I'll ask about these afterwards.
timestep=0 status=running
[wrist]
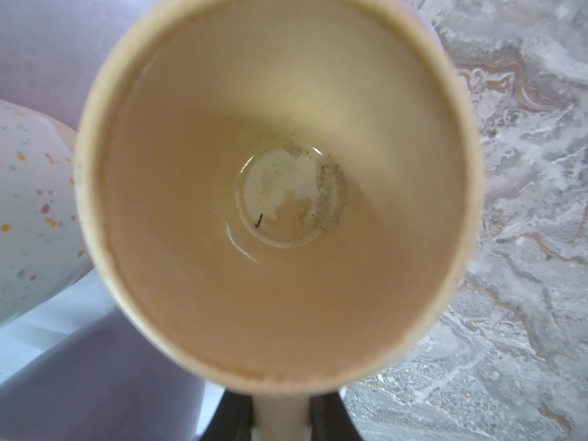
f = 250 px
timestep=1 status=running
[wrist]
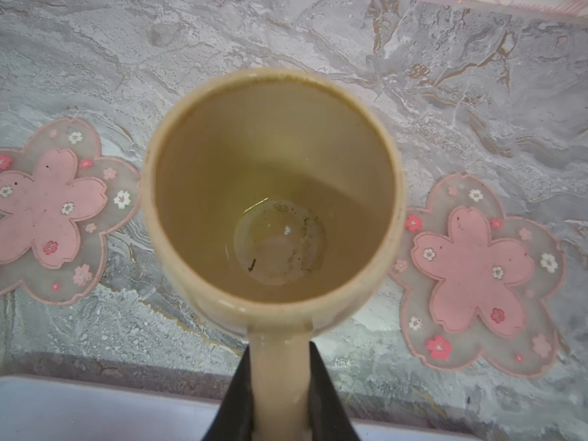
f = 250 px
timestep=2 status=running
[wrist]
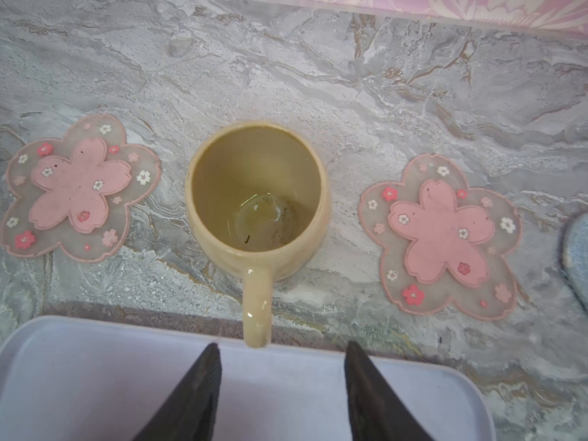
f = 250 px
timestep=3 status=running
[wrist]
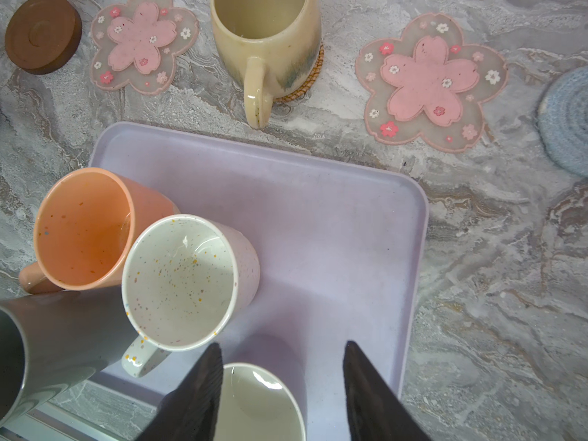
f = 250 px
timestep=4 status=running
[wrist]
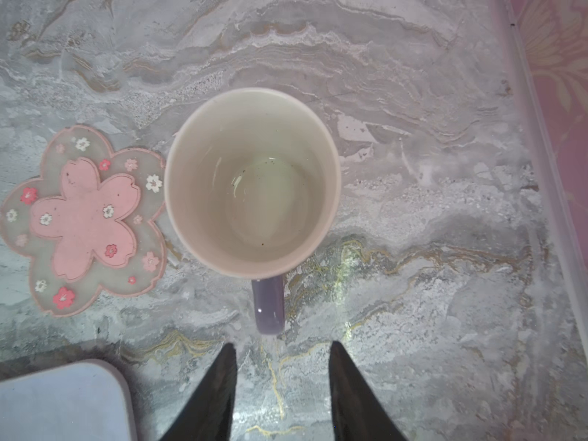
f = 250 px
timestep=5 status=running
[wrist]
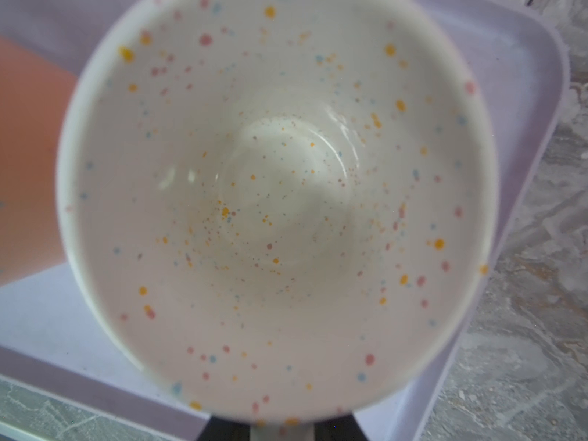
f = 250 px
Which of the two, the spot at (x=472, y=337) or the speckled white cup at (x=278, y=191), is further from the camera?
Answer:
The spot at (x=472, y=337)
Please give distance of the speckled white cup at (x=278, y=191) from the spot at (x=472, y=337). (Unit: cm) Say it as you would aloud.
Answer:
Fifteen centimetres
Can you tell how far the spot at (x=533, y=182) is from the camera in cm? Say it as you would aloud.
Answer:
Fifteen centimetres
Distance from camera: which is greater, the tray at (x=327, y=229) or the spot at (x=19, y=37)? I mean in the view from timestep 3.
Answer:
The spot at (x=19, y=37)
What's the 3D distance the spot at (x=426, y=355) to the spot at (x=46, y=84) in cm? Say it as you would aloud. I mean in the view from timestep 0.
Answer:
Twenty-seven centimetres
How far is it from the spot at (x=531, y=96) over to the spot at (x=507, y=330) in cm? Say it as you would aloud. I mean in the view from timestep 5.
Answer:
Thirteen centimetres
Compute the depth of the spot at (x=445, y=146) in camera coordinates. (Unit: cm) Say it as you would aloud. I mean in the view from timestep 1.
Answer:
Twenty-four centimetres
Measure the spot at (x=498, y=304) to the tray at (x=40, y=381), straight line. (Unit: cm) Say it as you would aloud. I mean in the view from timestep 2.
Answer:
Thirty-nine centimetres
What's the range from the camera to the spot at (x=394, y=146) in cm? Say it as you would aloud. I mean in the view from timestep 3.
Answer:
Twenty-seven centimetres
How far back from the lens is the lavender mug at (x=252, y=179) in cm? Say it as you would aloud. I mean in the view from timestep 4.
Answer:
Twenty-one centimetres
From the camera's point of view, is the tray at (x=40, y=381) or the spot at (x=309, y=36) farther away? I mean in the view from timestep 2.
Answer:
The spot at (x=309, y=36)
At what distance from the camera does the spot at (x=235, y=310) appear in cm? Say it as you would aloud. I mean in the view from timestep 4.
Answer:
Twenty-one centimetres
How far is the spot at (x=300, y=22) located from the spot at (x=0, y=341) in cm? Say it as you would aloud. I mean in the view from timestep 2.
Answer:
Forty-four centimetres
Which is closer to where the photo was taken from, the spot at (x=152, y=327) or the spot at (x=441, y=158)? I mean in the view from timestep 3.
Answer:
The spot at (x=152, y=327)
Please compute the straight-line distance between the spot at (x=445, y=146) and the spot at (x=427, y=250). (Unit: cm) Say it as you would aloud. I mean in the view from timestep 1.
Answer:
Ten centimetres
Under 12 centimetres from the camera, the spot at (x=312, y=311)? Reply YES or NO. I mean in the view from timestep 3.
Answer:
NO
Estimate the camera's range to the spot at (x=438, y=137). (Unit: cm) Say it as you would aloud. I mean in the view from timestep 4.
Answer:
Twenty-two centimetres
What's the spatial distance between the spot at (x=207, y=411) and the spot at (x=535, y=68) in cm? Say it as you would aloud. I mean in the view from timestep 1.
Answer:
Forty-two centimetres
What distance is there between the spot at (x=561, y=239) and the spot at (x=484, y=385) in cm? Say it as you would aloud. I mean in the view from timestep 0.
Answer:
Ten centimetres
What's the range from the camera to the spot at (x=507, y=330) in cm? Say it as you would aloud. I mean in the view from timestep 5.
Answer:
Sixteen centimetres
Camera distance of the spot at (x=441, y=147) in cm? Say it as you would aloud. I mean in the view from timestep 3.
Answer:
Twenty-seven centimetres
